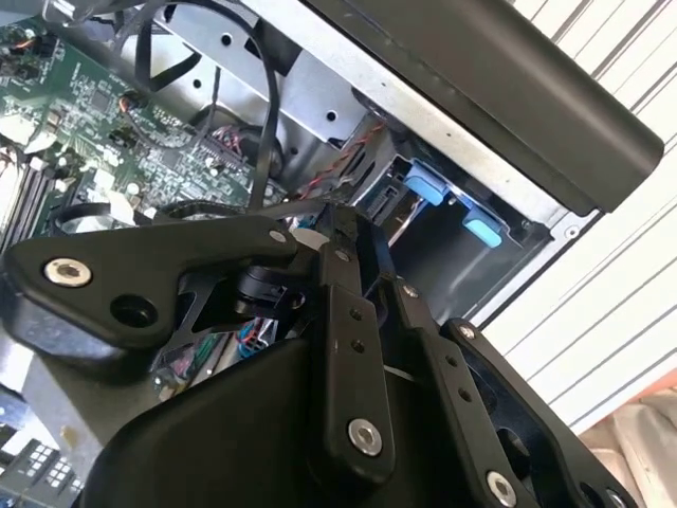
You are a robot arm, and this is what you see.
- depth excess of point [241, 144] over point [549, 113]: 15 centimeters.
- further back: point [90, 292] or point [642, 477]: Point [642, 477].
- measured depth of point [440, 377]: 9 centimeters.
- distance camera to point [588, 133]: 14 centimeters.
